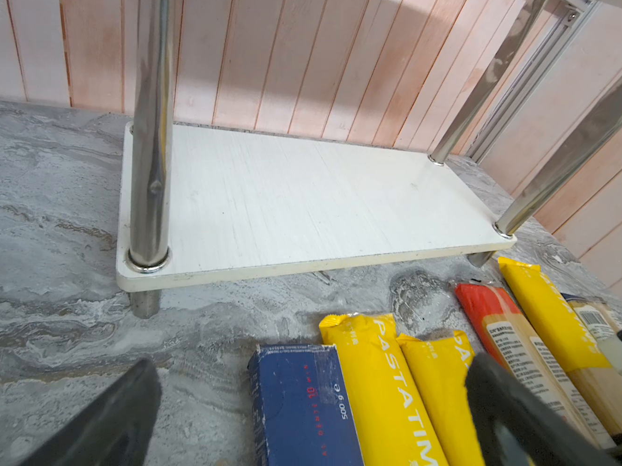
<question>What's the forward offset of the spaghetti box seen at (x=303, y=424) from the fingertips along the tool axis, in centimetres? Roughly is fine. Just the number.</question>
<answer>7</answer>
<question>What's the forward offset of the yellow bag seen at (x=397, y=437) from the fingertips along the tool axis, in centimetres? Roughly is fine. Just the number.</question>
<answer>8</answer>
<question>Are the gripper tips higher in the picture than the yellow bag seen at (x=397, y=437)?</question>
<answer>yep</answer>
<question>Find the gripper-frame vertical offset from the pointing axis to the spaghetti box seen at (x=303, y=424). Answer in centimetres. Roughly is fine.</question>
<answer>14 down</answer>
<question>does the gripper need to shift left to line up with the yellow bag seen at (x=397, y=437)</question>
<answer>nope</answer>
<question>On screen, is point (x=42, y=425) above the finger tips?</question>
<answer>nope</answer>
